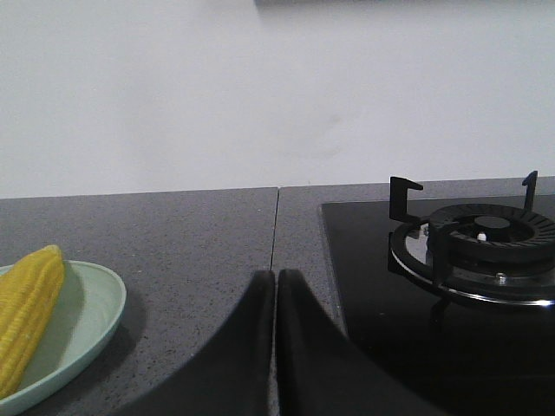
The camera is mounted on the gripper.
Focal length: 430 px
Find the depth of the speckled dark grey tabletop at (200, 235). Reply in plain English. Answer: Estimated at 20.1 inches.
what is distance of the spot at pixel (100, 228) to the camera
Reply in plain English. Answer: The camera is 21.8 inches from the spot at pixel (100, 228).
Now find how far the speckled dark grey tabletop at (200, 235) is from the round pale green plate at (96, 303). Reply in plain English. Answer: 6.8 inches or so.
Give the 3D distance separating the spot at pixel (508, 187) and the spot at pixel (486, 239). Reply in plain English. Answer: Around 11.2 inches.
